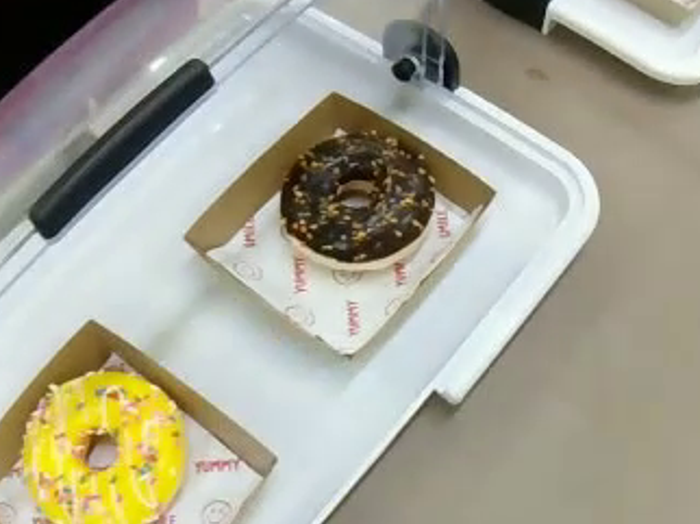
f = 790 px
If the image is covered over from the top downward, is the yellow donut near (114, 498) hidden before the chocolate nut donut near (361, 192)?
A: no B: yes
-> A: no
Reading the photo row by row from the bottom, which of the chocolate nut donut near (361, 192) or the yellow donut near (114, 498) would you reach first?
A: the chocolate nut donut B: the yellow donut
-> B: the yellow donut
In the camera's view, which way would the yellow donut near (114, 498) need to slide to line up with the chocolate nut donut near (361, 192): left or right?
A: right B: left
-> A: right
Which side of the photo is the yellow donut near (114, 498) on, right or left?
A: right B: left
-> B: left
